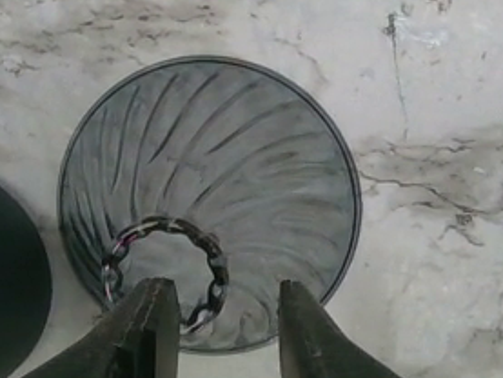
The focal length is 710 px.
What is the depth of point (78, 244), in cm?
26.3
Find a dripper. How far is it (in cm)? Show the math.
Pixel: (211, 195)
Edge pixels: (79, 127), (346, 275)
Span in pixels = sqrt((346 - 79)**2 + (275 - 127)**2) = 305 px
Real span ~ 11.0 cm
Depth = focal length * real span / span in pixels = 710 * 11.0 / 305 = 25.6 cm
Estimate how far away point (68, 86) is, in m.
0.253
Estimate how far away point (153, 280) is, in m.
0.143
